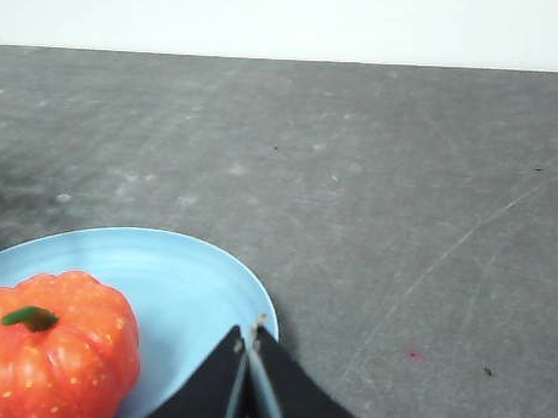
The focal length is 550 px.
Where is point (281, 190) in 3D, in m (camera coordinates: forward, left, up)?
(0.445, -0.002, 0.015)

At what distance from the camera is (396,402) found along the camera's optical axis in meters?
0.265

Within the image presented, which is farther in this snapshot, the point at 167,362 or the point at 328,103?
the point at 328,103

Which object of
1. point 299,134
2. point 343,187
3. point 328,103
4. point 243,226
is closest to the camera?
point 243,226

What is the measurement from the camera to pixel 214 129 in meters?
0.554

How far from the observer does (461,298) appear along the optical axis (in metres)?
0.330

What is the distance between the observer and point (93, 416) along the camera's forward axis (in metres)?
0.215

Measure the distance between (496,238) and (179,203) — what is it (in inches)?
9.10

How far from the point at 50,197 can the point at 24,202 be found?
0.019 metres

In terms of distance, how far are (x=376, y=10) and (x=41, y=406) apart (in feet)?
2.109

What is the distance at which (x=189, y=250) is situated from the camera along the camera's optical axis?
13.22 inches

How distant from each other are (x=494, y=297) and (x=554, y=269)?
5.3 centimetres

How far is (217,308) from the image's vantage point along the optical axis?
31.2 cm

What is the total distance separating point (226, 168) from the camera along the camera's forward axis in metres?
0.478

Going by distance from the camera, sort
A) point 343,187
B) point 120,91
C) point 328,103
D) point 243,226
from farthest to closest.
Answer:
point 120,91 > point 328,103 > point 343,187 > point 243,226

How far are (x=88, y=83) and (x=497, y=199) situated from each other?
49.7cm

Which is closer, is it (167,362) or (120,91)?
(167,362)

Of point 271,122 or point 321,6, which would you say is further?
point 321,6

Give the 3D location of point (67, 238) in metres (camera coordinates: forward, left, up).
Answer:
(0.341, 0.134, -0.019)

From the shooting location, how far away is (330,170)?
47.2 cm

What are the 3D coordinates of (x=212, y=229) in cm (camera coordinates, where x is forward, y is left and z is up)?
(39.5, 4.9, -1.5)

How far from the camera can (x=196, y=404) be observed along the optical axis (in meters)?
0.088

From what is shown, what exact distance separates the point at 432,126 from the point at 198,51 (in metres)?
0.386
